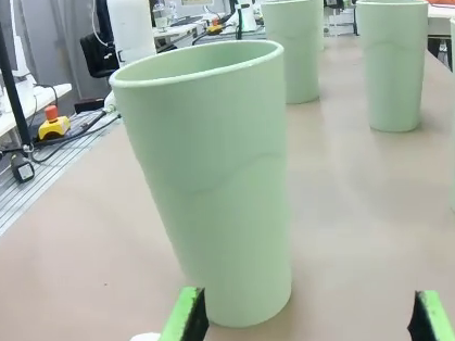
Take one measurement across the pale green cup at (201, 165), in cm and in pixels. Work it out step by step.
True size ≈ 17.6 cm
Endpoints: (195, 46), (211, 321)
Size in the image = √((211 - 195)² + (321 - 46)²) = 275 px
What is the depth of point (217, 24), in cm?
261.6
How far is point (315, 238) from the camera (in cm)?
31.8
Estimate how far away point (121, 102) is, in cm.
17.0
